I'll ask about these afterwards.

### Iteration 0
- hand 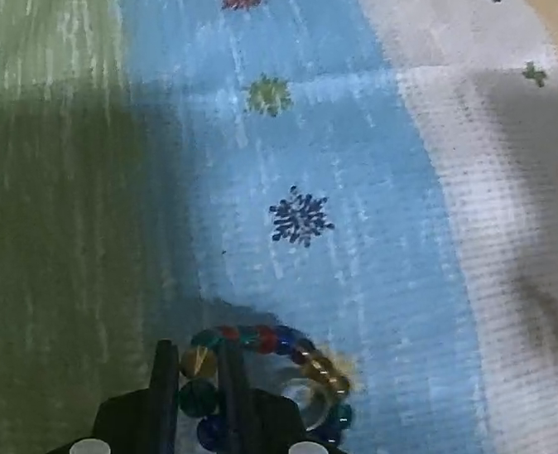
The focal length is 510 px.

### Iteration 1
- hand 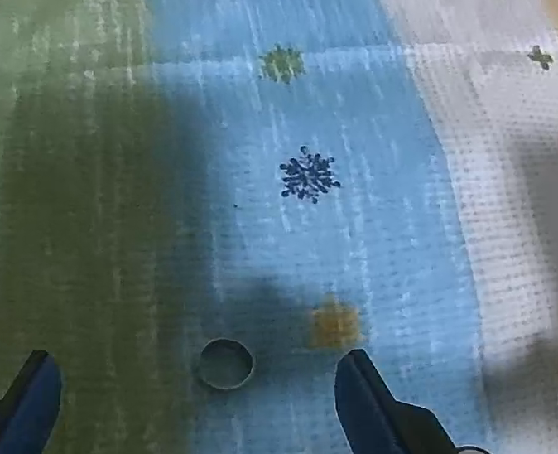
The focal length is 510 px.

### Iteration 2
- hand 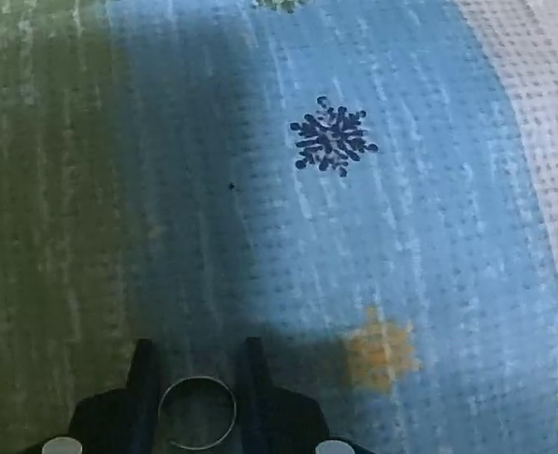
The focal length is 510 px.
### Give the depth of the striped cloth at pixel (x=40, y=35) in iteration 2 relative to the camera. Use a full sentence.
The striped cloth at pixel (x=40, y=35) in iteration 2 is at a depth of 140mm.

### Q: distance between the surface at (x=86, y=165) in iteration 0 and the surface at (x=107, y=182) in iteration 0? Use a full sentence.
From the surface at (x=86, y=165) in iteration 0 to the surface at (x=107, y=182) in iteration 0 it is 11mm.

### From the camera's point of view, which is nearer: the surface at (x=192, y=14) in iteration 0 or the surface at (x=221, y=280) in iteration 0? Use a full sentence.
The nearer to the camera, of the surface at (x=192, y=14) in iteration 0 and the surface at (x=221, y=280) in iteration 0, is the surface at (x=221, y=280) in iteration 0.

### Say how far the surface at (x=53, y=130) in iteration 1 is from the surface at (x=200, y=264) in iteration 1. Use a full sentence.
The actual distance between the surface at (x=53, y=130) in iteration 1 and the surface at (x=200, y=264) in iteration 1 is close to 84mm.

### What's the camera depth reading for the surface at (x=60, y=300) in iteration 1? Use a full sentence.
The surface at (x=60, y=300) in iteration 1 appears at a camera distance of 164mm.

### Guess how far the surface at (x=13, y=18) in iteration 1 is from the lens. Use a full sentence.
The camera is separated from the surface at (x=13, y=18) in iteration 1 by 210mm.

